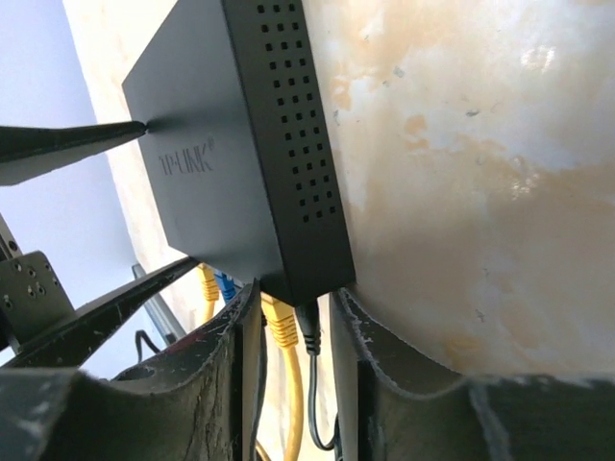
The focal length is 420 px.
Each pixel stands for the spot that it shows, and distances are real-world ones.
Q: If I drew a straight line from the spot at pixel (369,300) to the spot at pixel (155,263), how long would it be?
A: Close to 16.5in.
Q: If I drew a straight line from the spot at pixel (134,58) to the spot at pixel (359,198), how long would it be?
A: Close to 10.0in.
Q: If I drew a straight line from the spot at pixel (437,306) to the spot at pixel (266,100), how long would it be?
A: Close to 2.9in.
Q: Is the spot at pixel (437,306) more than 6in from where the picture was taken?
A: nope
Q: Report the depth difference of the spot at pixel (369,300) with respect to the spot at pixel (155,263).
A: Roughly -14.4in.
